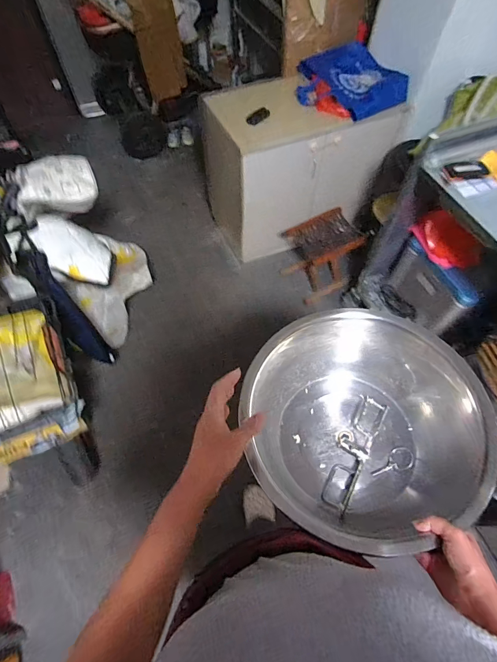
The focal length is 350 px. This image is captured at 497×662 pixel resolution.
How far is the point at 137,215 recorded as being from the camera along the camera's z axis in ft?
6.73

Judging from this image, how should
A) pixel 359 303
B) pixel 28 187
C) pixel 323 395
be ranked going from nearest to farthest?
1. pixel 323 395
2. pixel 28 187
3. pixel 359 303

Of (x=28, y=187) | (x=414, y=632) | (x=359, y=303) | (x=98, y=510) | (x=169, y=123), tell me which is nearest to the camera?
(x=414, y=632)

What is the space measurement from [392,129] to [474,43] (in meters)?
0.37

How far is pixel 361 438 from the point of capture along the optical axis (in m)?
0.69

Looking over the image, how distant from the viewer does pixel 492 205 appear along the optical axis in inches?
38.74

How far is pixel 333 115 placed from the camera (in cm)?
141.4

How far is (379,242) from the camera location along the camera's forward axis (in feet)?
4.80

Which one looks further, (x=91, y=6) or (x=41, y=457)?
(x=91, y=6)

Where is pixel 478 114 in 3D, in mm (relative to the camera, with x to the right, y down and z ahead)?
(854, -803, 1281)

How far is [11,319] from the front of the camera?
88.3 centimetres

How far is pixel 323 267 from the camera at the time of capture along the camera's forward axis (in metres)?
1.76

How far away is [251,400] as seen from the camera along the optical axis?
58.5cm

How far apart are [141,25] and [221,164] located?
1058 mm

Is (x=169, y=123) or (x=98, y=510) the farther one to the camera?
(x=169, y=123)

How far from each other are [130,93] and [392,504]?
2817mm

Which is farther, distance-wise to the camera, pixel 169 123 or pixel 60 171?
pixel 169 123

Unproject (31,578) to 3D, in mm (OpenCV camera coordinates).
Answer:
(-726, 828, 1155)

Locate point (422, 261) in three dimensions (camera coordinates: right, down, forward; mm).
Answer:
(674, -270, 1340)

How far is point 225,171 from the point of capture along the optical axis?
5.408ft

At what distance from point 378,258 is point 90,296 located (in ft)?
3.93

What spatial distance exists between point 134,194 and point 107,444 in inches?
57.03

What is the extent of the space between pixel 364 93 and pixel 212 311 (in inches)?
46.21
